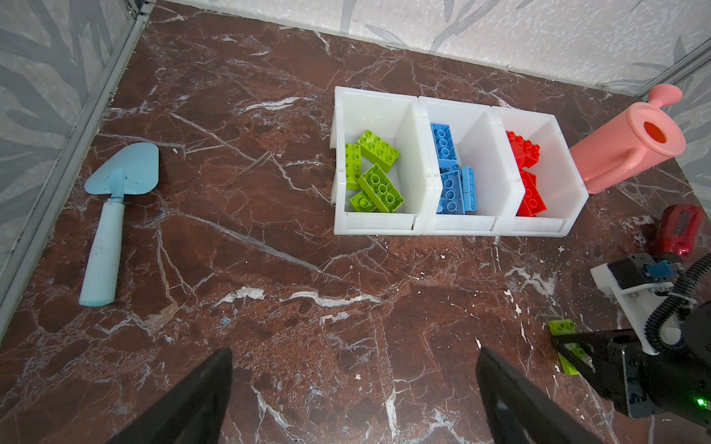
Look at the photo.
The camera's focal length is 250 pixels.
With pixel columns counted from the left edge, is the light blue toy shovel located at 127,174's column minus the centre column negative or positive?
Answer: negative
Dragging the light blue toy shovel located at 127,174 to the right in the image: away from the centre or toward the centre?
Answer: toward the centre
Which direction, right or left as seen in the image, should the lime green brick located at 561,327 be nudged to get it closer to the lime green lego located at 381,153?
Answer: left
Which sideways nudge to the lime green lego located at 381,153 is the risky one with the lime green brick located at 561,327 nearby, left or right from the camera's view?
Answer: right
